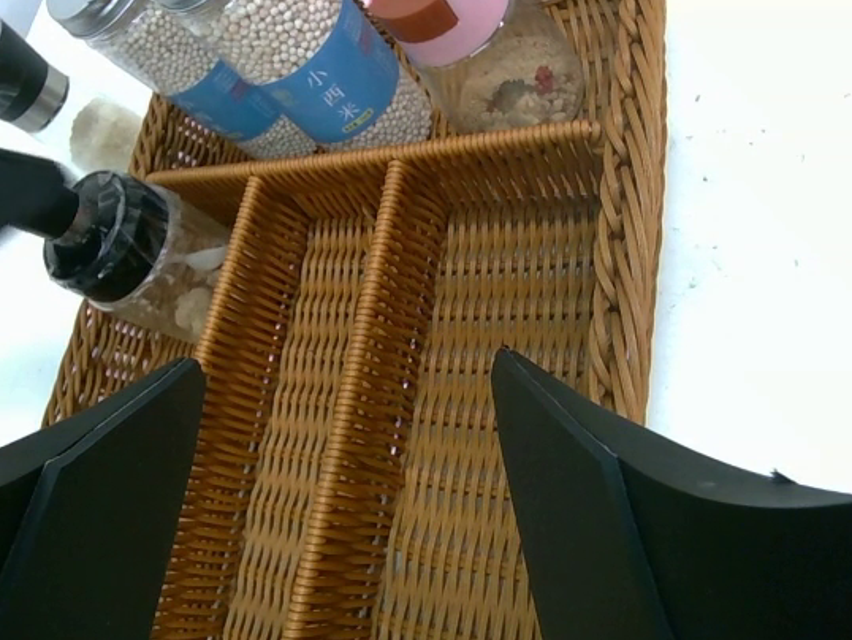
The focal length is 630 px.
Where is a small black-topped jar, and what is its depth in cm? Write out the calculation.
Position in the image: (144, 254)
Edges: (72, 226), (215, 283)
Apparent size = √((215 - 72)² + (283 - 226)²) = 154 px
Real size ≈ 7.2 cm
Depth = focal length × real size / apparent size = 630 × 7.2 / 154 = 29.5 cm
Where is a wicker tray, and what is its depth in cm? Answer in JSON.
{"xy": [349, 526], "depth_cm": 24.1}
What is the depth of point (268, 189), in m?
0.318
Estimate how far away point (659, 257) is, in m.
0.247
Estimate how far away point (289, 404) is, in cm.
31.8
